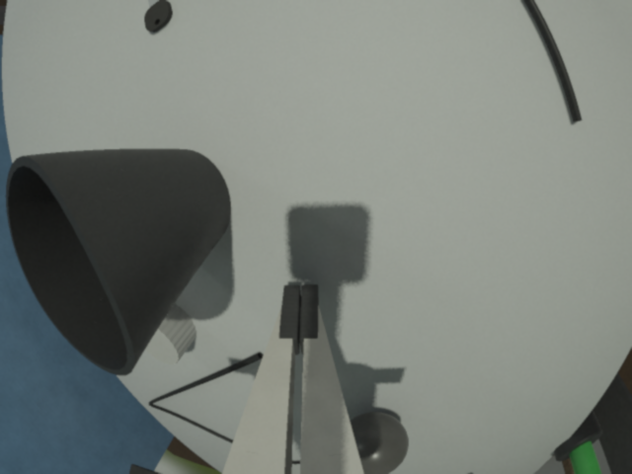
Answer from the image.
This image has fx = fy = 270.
How much distance lies between the cap @ (173, 337) and the cup @ (122, 235), point to point, in centimeters?
13.0 cm

how far between the surface at (447, 173) and the key @ (157, 15)
(Unit: centimeters)
17.4 cm

Which has the larger distance to the camera, the cap @ (173, 337) or the key @ (157, 15)?
The cap

Along the optical axis, what's the offset from the surface at (447, 173) to the ball @ (379, 441), in centimeters?
3.6 cm

